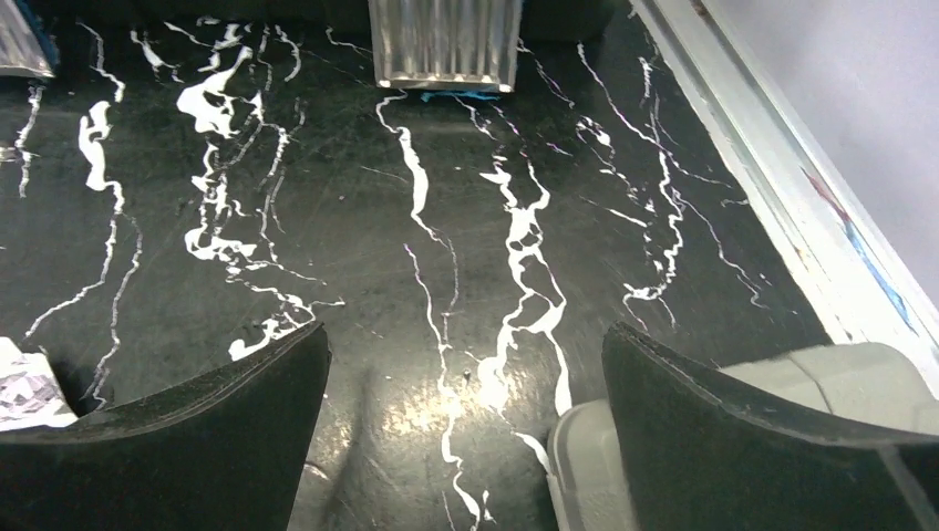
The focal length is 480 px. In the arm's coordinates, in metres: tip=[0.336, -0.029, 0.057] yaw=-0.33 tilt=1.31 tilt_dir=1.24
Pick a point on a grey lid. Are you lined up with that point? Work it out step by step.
Grey lid: pixel (587, 466)
Spot straight below the gripper: (463, 367)
Error right in the image: about 0.035 m
Error up in the image: about -0.040 m
Image right, in the arm's axes = (cos(yaw), sin(yaw)) = (cos(-0.33), sin(-0.33)) = (0.946, -0.324)
Image up, in the arm's axes = (-sin(yaw), cos(yaw)) = (0.324, 0.946)
Move = error right * image right + error up * image up = 0.035 * (0.946, -0.324) + (-0.040) * (0.324, 0.946) = (0.020, -0.049) m
Target = tip + move = (0.336, -0.029) + (0.020, -0.049) = (0.356, -0.078) m
Distance to move = sqrt(0.020^2 + (-0.049)^2) = 0.053 m
Lined up (within 0.02 m)? 0.053 >= 0.02, so no
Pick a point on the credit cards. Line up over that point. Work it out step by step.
Credit cards: pixel (22, 394)
Spot straight below the gripper: (463, 367)
Error right in the image: about -0.156 m
Error up in the image: about -0.013 m
Image right, in the arm's axes = (cos(yaw), sin(yaw)) = (cos(-0.33), sin(-0.33)) = (0.946, -0.324)
Image up, in the arm's axes = (-sin(yaw), cos(yaw)) = (0.324, 0.946)
Move = error right * image right + error up * image up = -0.156 * (0.946, -0.324) + (-0.013) * (0.324, 0.946) = (-0.152, 0.038) m
Target = tip + move = (0.336, -0.029) + (-0.152, 0.038) = (0.184, 0.009) m
Distance to move = sqrt((-0.152)^2 + 0.038^2) = 0.157 m
Lined up before the move (within 0.02 m)? 0.157 >= 0.02, so no
